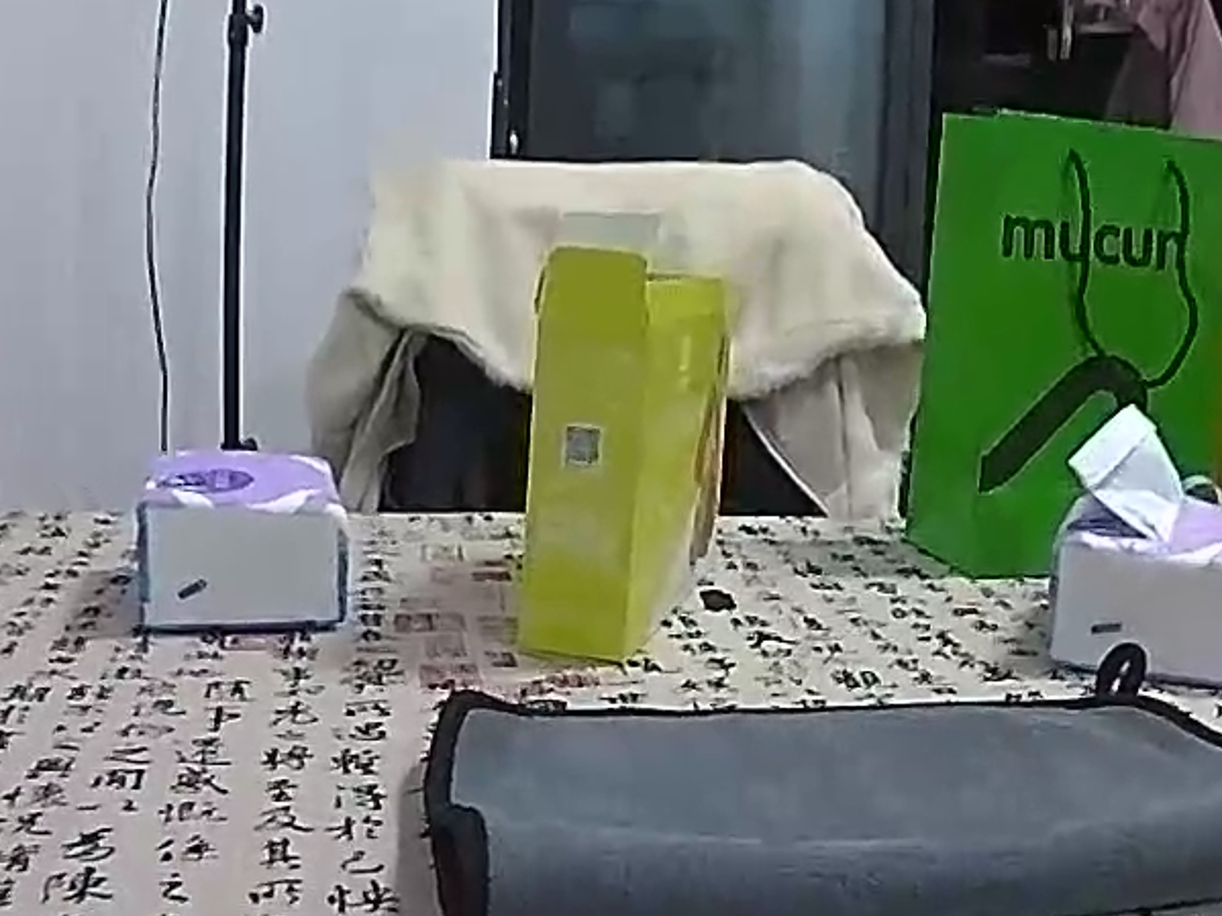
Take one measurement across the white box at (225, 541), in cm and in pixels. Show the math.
Real size ≈ 10.0 cm
Edge pixels: (137, 541), (349, 541)
Apparent size = 349 - 137 = 212 px
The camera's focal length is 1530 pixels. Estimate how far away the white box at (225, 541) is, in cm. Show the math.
Distance = focal length * real size / apparent size = 1530 * 10.0 / 212 = 72.2 cm
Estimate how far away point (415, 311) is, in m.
1.56
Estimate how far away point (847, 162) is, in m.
2.37
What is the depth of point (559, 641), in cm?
68.2
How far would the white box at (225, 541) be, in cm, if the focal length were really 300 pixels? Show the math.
Distance = focal length * real size / apparent size = 300 * 10.0 / 212 = 14.2 cm
